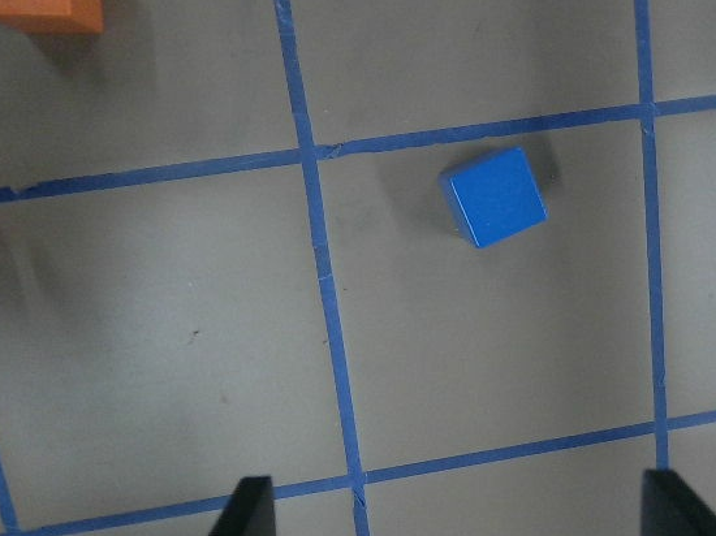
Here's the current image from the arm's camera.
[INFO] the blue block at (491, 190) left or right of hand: Right.
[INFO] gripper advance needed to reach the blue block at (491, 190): 22 centimeters.
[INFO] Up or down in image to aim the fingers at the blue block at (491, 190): Up.
